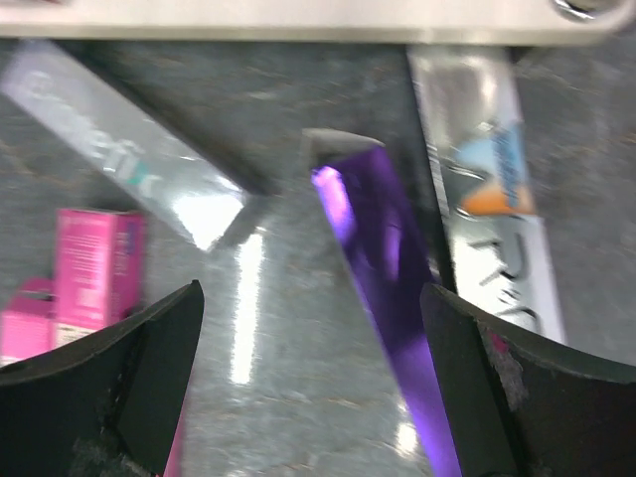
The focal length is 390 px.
Q1. What's the distance to the spot at pixel (403, 160) from the camera position?
A1. 9.5 in

Q2. Find the depth of the purple toothpaste at (383, 269).
A2. 7.9 in

Q3. Is the spot at pixel (415, 168) farther from the camera than the spot at pixel (351, 36)? True or false?
A3. True

Q4. At what distance from the camera does the spot at pixel (209, 197) appear?
A4. 8.7 in

